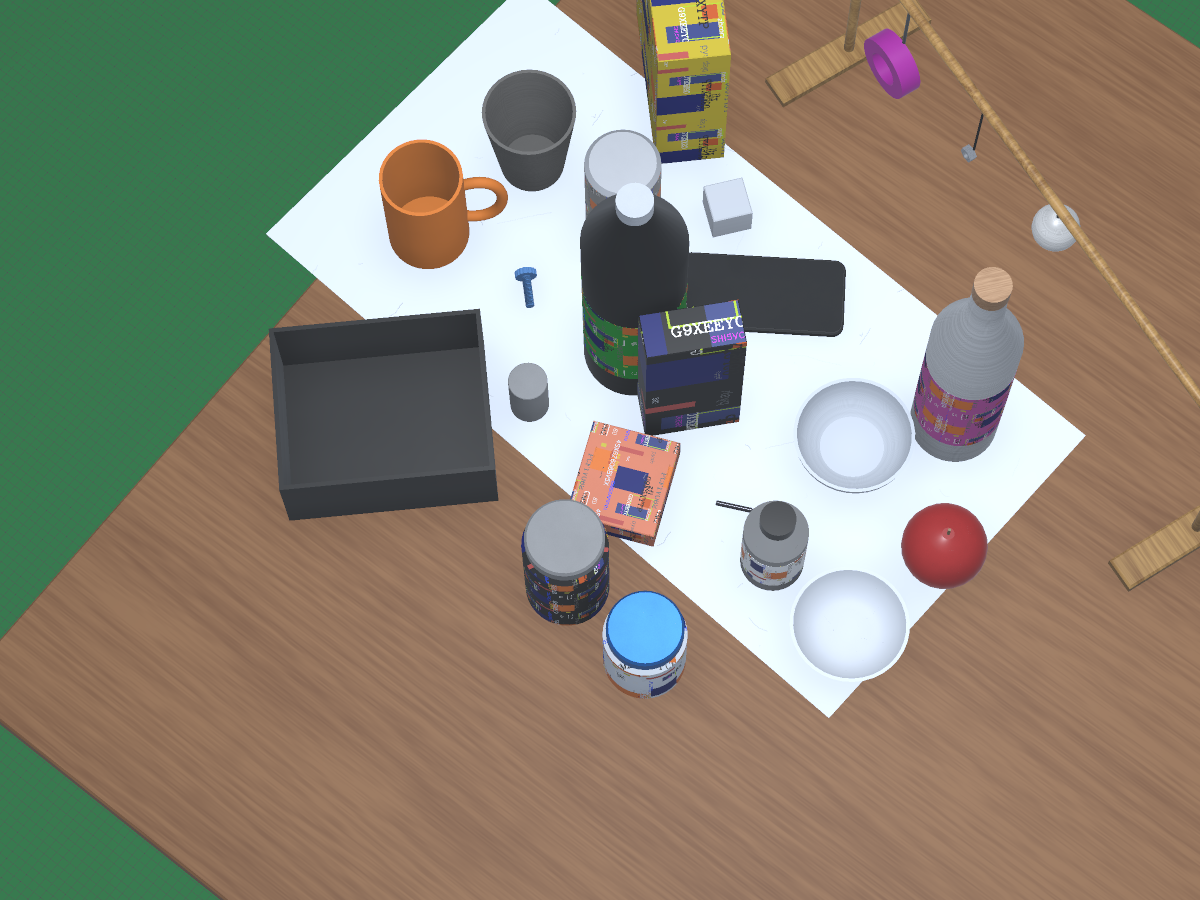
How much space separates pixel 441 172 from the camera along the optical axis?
2617 mm

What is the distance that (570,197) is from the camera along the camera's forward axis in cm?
267.5

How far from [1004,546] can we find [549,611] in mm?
395

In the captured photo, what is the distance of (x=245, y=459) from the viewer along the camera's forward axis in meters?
2.593

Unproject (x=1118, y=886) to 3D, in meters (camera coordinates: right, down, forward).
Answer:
(0.426, 0.358, 2.460)

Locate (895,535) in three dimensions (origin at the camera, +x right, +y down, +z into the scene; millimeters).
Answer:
(253, 73, 2564)

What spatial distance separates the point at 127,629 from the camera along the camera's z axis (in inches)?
100.07

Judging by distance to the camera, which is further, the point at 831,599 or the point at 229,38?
the point at 229,38

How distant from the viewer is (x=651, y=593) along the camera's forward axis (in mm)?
2447

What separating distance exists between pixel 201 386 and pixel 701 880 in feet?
3.950

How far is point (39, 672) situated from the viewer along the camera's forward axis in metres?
2.530

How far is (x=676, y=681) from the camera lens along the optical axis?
250.6 cm

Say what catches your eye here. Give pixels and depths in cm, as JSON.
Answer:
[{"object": "bin", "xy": [382, 414], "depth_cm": 260.3}, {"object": "phone", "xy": [772, 291], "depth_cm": 263.3}]

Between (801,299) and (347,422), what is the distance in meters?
0.412

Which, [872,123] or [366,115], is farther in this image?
[366,115]

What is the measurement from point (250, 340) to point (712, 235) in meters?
0.959

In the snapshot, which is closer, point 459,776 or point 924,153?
point 459,776

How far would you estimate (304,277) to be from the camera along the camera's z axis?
3.496m
